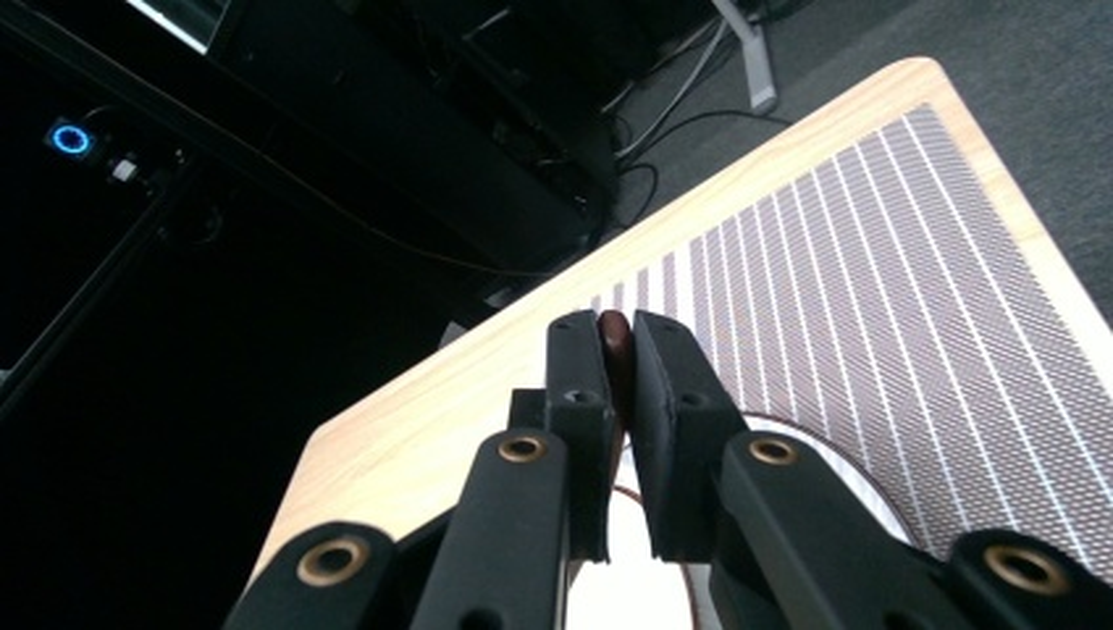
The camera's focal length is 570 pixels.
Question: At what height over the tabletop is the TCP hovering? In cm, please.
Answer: 16.0

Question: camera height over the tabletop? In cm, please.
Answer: 22.5

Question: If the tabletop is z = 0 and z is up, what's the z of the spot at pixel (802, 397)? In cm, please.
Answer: 0.0

